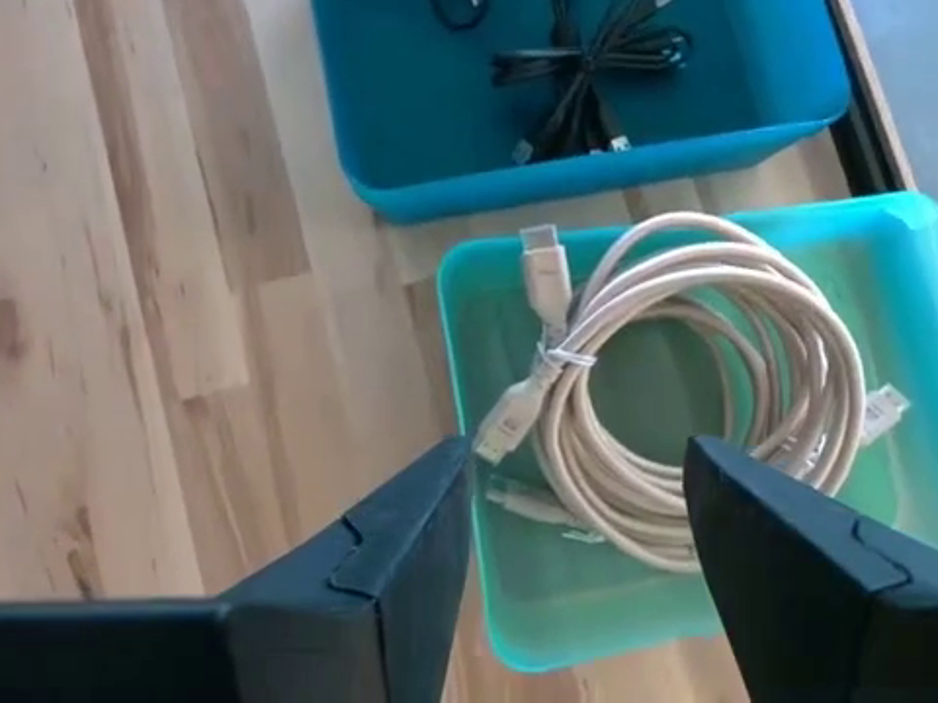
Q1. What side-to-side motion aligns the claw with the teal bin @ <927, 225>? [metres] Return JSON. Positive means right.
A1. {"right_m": 0.192}

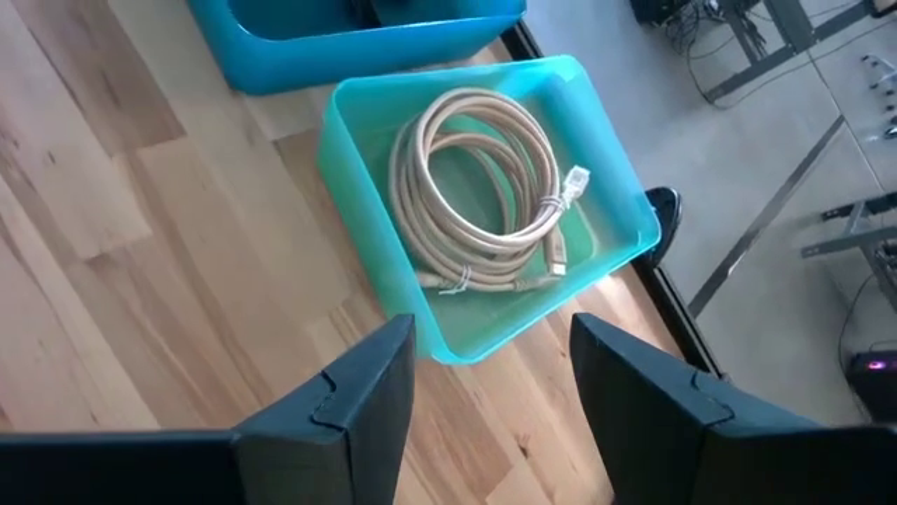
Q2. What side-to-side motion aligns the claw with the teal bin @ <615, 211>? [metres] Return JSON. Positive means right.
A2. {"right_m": 0.139}

